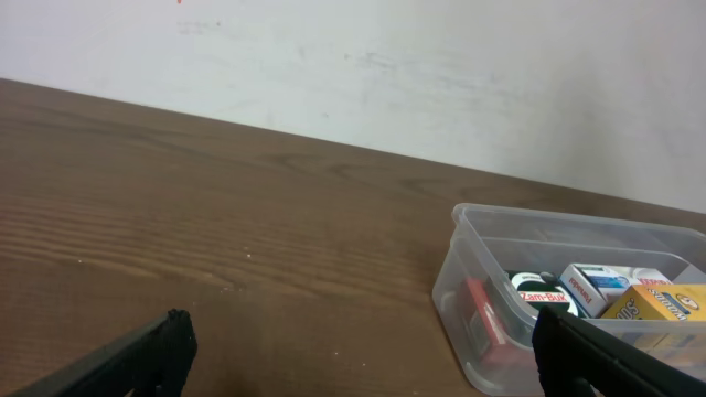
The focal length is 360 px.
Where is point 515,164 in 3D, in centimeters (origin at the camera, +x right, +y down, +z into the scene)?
(29.4, -6.4, 65.7)

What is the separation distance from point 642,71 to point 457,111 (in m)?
0.30

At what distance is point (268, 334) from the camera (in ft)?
0.91

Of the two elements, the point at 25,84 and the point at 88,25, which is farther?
the point at 25,84

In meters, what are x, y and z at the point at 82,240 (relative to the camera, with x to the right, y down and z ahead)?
(-0.241, 0.036, 0.313)

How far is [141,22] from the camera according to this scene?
497 millimetres

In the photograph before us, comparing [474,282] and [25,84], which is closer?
[474,282]

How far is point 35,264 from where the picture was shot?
0.925ft

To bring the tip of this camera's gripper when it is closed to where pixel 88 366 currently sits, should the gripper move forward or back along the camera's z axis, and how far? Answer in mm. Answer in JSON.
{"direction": "back", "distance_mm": 32}

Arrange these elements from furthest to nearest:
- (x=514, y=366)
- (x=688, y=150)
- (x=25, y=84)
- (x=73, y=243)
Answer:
1. (x=688, y=150)
2. (x=25, y=84)
3. (x=73, y=243)
4. (x=514, y=366)

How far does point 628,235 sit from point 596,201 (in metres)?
0.33

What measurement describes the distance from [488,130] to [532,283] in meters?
0.37

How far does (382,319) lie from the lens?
316 mm

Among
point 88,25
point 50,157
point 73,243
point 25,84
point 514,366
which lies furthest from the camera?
point 25,84

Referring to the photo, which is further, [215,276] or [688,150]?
[688,150]

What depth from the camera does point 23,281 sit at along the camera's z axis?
0.27 m

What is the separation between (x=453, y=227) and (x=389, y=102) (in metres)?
0.23

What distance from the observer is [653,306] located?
27.5 centimetres

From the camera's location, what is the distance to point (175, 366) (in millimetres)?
87

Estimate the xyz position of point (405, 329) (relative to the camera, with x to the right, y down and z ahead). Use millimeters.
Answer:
(43, 113, 312)

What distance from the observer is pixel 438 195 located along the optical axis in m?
0.54

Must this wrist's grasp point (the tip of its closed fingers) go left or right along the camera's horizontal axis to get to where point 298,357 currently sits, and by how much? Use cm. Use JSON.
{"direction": "left", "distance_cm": 4.2}

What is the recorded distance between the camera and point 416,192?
1.745ft

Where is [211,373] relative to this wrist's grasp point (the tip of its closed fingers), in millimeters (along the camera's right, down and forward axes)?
(-97, 85, 147)

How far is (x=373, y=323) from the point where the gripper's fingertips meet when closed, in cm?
22.7

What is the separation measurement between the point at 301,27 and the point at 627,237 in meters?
0.48

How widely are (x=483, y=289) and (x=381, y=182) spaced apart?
28.6cm
